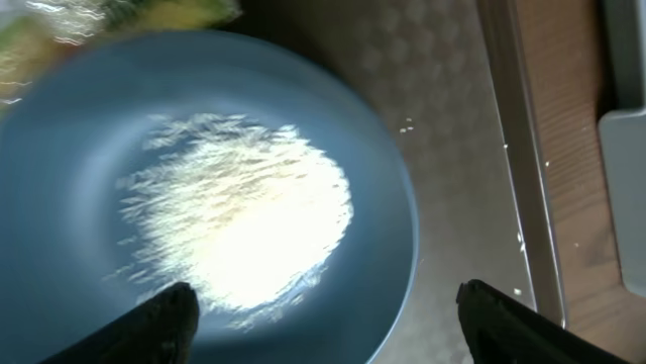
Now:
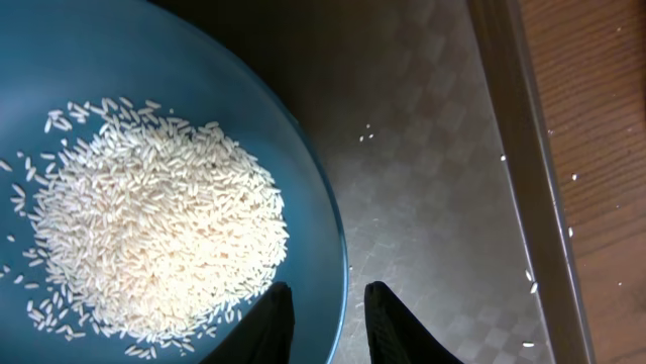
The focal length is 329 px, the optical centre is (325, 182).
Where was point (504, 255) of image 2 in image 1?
[500, 223]
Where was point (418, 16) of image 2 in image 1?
[447, 37]
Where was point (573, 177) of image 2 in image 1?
[547, 164]
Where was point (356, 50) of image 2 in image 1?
[402, 60]
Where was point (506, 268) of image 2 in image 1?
[501, 233]
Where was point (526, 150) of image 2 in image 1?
[517, 141]
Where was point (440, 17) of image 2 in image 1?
[462, 39]
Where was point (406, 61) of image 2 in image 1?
[437, 70]
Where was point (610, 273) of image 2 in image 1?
[570, 236]
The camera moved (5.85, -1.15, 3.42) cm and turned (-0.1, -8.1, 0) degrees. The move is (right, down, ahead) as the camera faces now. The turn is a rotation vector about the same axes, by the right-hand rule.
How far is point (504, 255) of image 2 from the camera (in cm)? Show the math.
Same point in image 1: (500, 223)
Lens distortion: small
Without the rotation = (500, 223) rotated by (0.1, 8.1, 0) degrees = (565, 226)
Parallax in x = 565 - 504 = 61 px
Pixels from centre = 565 - 325 = 240 px
Depth = (focal length * move right - pixels from centre * move ahead) / parallax = (329 * 5.85 - 240 * 3.42) / 61 = (1924.65 - 820.8) / 61 = 1103.85 / 61 = 18.1 cm
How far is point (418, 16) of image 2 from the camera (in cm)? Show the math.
Same point in image 1: (447, 37)
Lens distortion: small
Without the rotation = (447, 37) rotated by (0.1, 8.1, 0) degrees = (503, 27)
Parallax in x = 503 - 418 = 85 px
Pixels from centre = 503 - 325 = 178 px
Depth = (focal length * move right - pixels from centre * move ahead) / parallax = (329 * 5.85 - 178 * 3.42) / 85 = (1924.65 - 608.76) / 85 = 1315.89 / 85 = 15.5 cm
